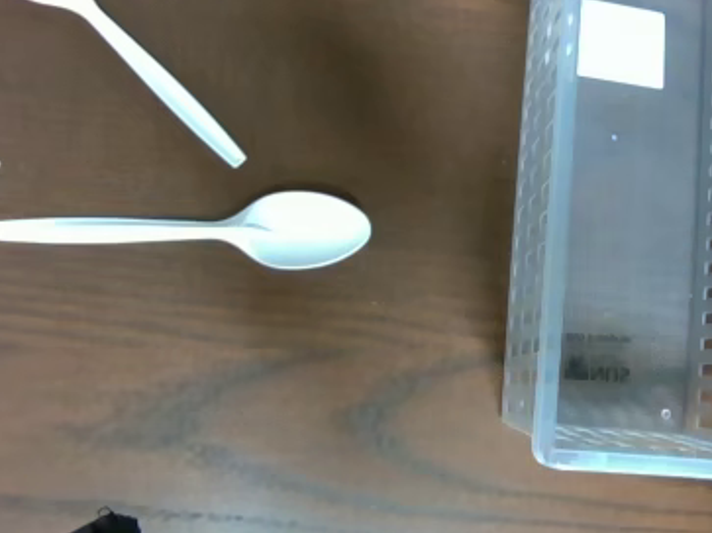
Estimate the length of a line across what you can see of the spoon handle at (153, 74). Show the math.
True span ≈ 10.0 cm
Edge pixels: (88, 9), (242, 163)
Apparent span = √((242 - 88)² + (163 - 9)²) = 218 px
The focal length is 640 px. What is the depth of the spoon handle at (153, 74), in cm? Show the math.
Depth = focal length · true span / apparent span = 640 · 10.0 / 218 = 29.4 cm
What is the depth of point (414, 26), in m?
0.329
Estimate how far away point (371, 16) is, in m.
0.325
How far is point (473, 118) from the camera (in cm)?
33.1
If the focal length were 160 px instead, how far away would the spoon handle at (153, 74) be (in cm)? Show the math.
Depth = focal length · true span / apparent span = 160 · 10.0 / 218 = 7.3 cm
